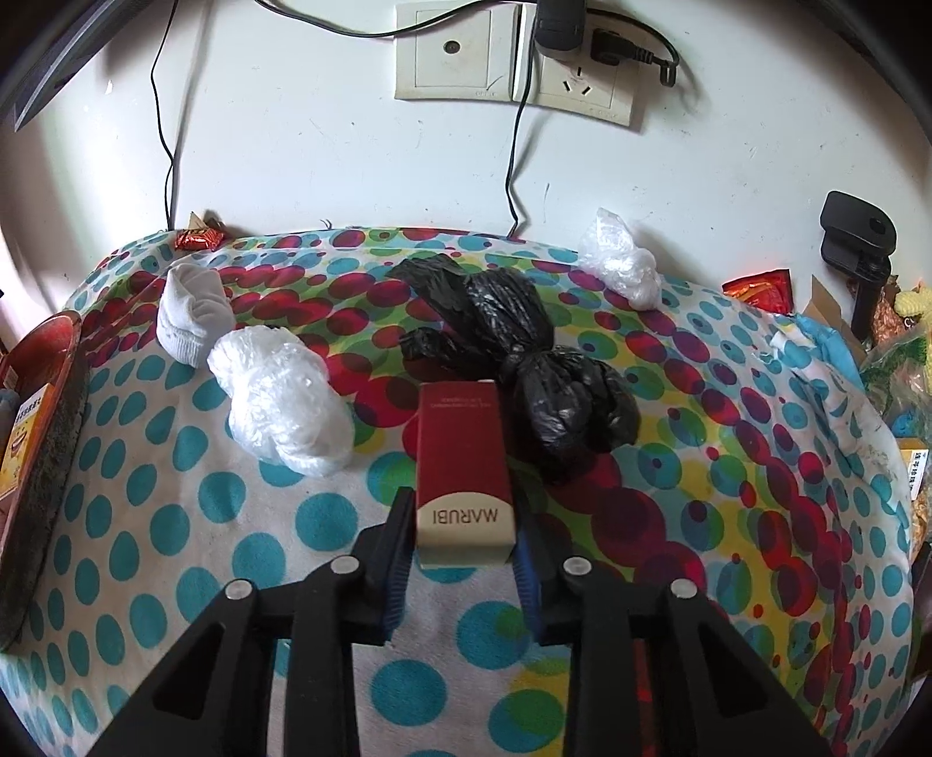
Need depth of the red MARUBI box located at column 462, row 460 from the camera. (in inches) 4.3 inches
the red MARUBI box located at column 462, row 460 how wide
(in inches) 1.1 inches
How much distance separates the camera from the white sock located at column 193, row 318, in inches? 5.4 inches
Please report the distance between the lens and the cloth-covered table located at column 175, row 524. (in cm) 11.3 centimetres
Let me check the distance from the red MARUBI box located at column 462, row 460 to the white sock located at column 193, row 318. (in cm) 14.7 centimetres
